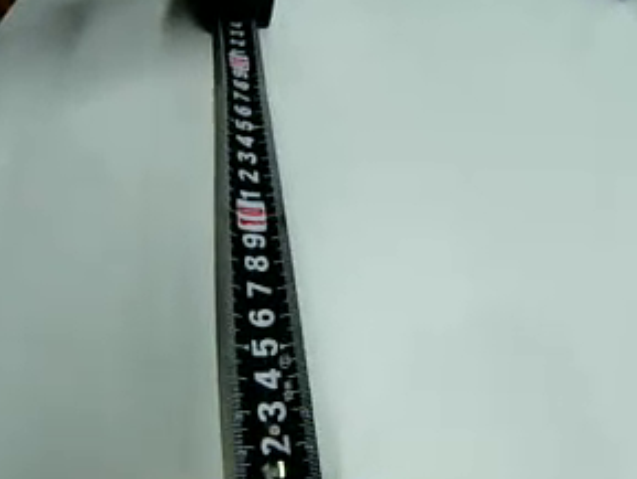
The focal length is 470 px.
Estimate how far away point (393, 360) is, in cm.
15.2
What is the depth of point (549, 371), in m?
0.148
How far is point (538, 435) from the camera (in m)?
0.137
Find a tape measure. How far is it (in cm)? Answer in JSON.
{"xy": [270, 427], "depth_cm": 12.2}
